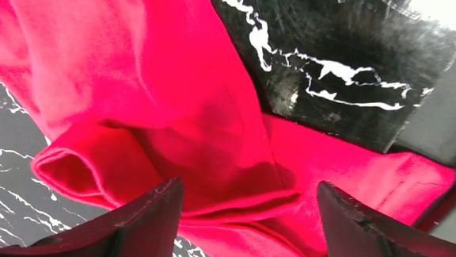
Gripper needs to go left or right to reach the crimson cloth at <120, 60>? Format: JSON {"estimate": "left"}
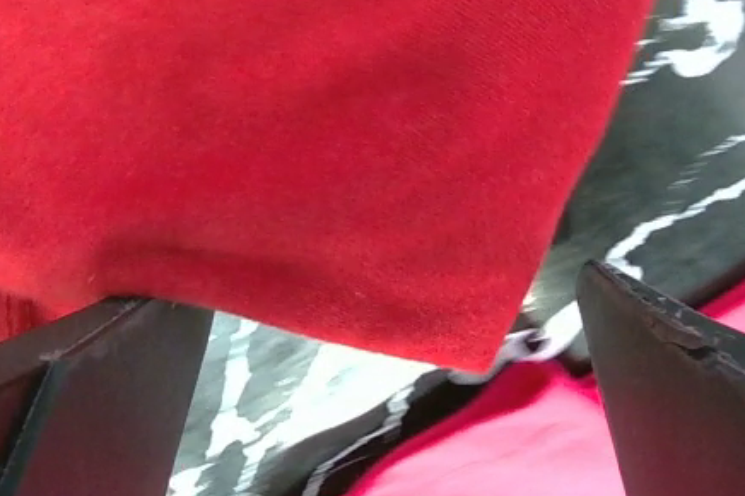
Gripper needs to go left or right to reach the crimson cloth at <269, 52>? Format: JSON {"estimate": "left"}
